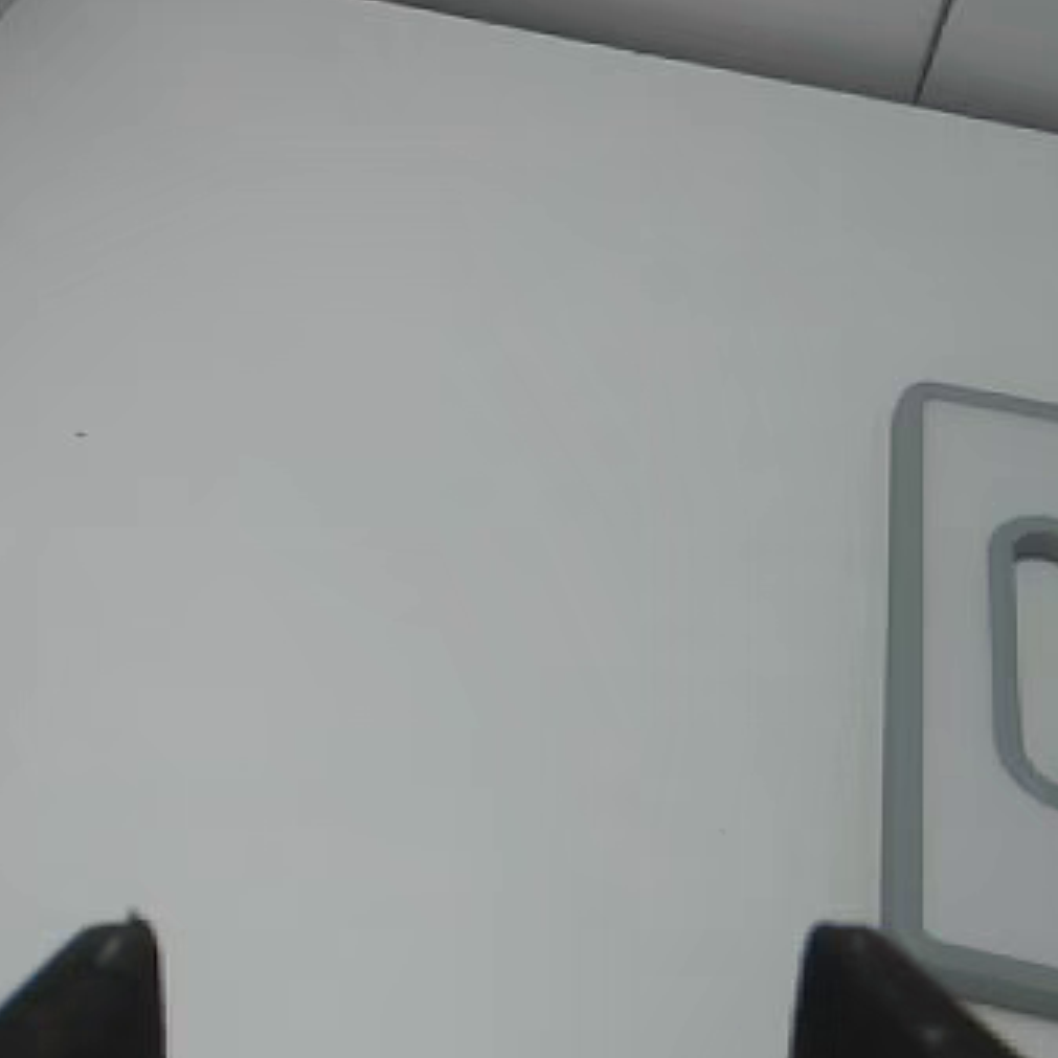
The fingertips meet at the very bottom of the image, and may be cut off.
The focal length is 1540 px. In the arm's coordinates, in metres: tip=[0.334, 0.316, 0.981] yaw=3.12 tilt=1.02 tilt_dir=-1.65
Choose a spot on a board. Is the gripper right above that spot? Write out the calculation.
Board: at (905, 682)
Going straight down, the gripper lands: below the image
Offset right in the image ≈ 0.149 m
Offset up in the image ≈ 0.214 m
Image right, in the arm's axes = (cos(yaw), sin(yaw)) = (cos(3.12), sin(3.12)) = (-1.000, 0.022)
Image up, in the arm's axes = (-sin(yaw), cos(yaw)) = (-0.022, -1.000)
Move = offset right × image right + offset up × image up = 0.149 × (-1.000, 0.022) + 0.214 × (-0.022, -1.000) = (-0.154, -0.211) m
Goal = tip + move = (0.334, 0.316) + (-0.154, -0.211) = (0.180, 0.105) m
Length of the move = √((-0.154)² + (-0.211)²) = 0.261 m
Lined up (within 0.02 m)? 0.261 ≥ 0.02, so no
